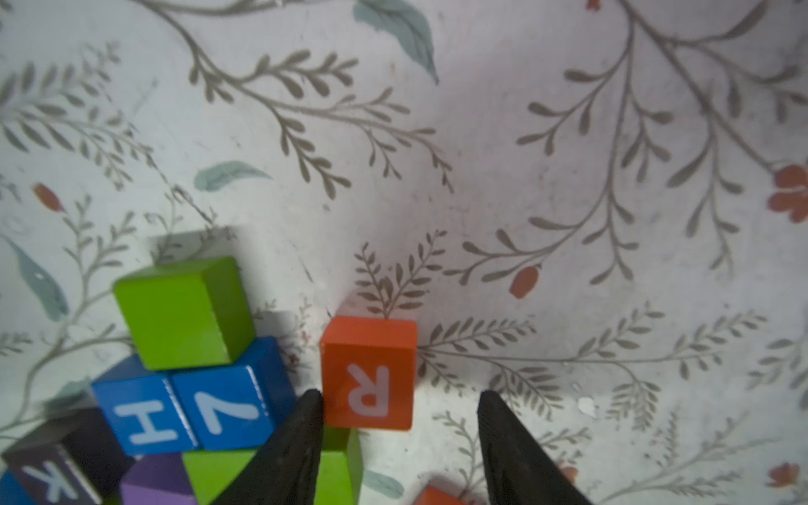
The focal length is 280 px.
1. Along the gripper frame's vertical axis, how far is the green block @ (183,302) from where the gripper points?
The up/down move of the end effector in its own frame that lines it up with the green block @ (183,302) is 3.7 centimeters up.
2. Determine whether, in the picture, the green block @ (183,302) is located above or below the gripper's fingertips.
In the picture, the green block @ (183,302) is above the gripper's fingertips.
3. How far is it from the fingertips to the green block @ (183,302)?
The green block @ (183,302) lies roughly 7.5 centimeters from the fingertips.
